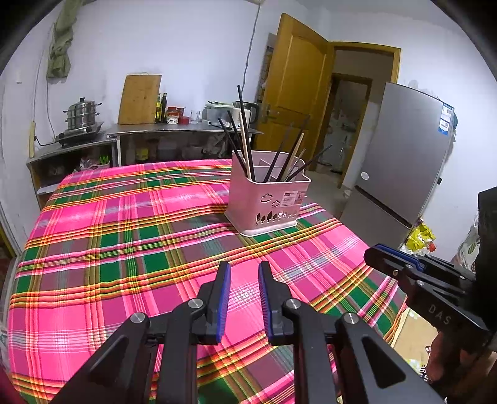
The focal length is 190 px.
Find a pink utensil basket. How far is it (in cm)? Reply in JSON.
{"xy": [259, 208], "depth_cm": 34.2}
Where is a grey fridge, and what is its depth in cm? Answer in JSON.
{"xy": [394, 166], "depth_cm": 84.9}
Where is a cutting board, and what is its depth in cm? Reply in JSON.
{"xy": [140, 91], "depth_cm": 112.1}
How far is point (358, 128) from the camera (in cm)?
242.1
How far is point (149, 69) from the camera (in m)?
1.07
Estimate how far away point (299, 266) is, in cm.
32.1
